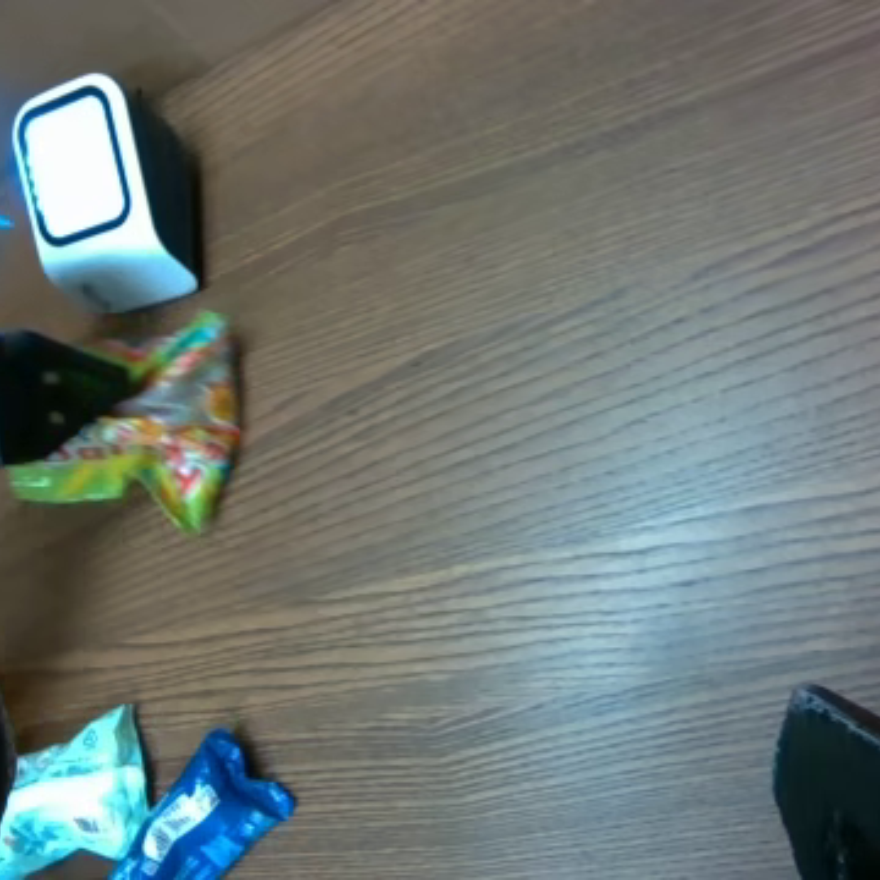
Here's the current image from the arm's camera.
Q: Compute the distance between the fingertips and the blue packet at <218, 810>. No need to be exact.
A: 369 millimetres.
